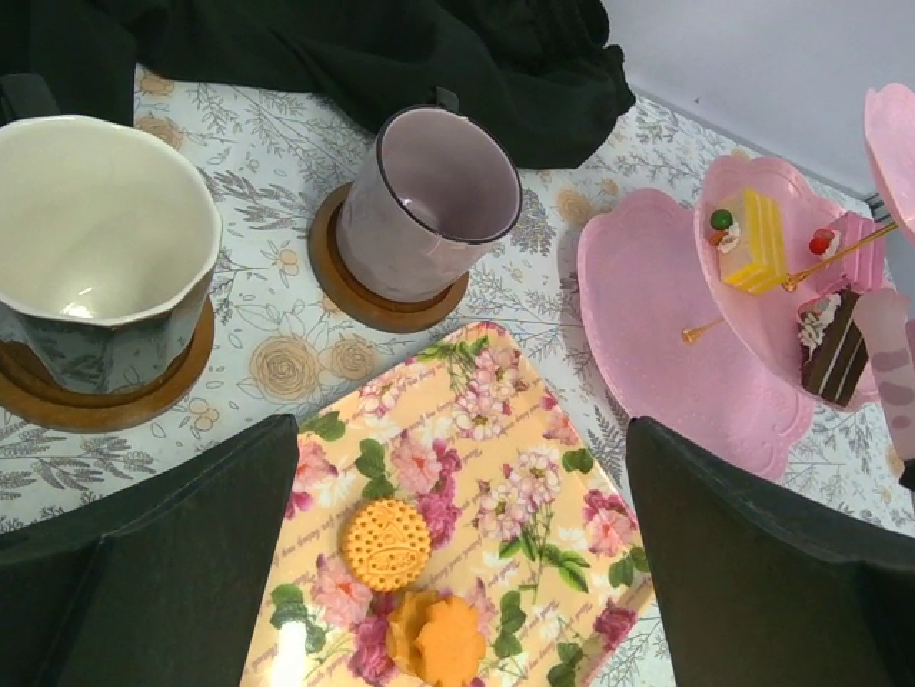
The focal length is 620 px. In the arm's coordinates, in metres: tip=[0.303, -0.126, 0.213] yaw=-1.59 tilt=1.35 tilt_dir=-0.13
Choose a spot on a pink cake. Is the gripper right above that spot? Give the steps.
Pink cake: at (854, 272)
Where the gripper would land: (280, 541)
Gap right in the picture ≈ 0.340 m
Gap up in the picture ≈ 0.189 m
Picture right, in the arm's axes = (cos(yaw), sin(yaw)) = (cos(-1.59), sin(-1.59)) = (-0.019, -1.000)
Picture up, in the arm's axes = (-sin(yaw), cos(yaw)) = (1.000, -0.019)
Move = gap right · picture right + gap up · picture up = 0.340 · (-0.019, -1.000) + 0.189 · (1.000, -0.019) = (0.183, -0.344) m
Target = tip + move = (0.303, -0.126) + (0.183, -0.344) = (0.486, -0.470) m
Distance to move = √(0.183² + (-0.344)²) = 0.390 m
Lined up (within 0.02 m)? 0.390 ≥ 0.02, so no
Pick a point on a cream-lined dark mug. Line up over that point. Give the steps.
Cream-lined dark mug: at (79, 215)
Where the gripper would land: (280, 541)
Gap right in the picture ≈ -0.115 m
Gap up in the picture ≈ 0.116 m
Picture right, in the arm's axes = (cos(yaw), sin(yaw)) = (cos(-1.59), sin(-1.59)) = (-0.019, -1.000)
Picture up, in the arm's axes = (-sin(yaw), cos(yaw)) = (1.000, -0.019)
Move = gap right · picture right + gap up · picture up = -0.115 · (-0.019, -1.000) + 0.116 · (1.000, -0.019) = (0.118, 0.113) m
Target = tip + move = (0.303, -0.126) + (0.118, 0.113) = (0.421, -0.013) m
Distance to move = √(0.118² + 0.113²) = 0.163 m
Lined up to begin with (within 0.02 m)? 0.163 ≥ 0.02, so no
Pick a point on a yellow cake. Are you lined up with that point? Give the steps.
Yellow cake: at (752, 265)
Where the gripper would land: (280, 541)
Gap right in the picture ≈ 0.246 m
Gap up in the picture ≈ 0.171 m
Picture right, in the arm's axes = (cos(yaw), sin(yaw)) = (cos(-1.59), sin(-1.59)) = (-0.019, -1.000)
Picture up, in the arm's axes = (-sin(yaw), cos(yaw)) = (1.000, -0.019)
Move = gap right · picture right + gap up · picture up = 0.246 · (-0.019, -1.000) + 0.171 · (1.000, -0.019) = (0.166, -0.249) m
Target = tip + move = (0.303, -0.126) + (0.166, -0.249) = (0.469, -0.375) m
Distance to move = √(0.166² + (-0.249)²) = 0.299 m
Lined up (within 0.02 m)? 0.299 ≥ 0.02, so no
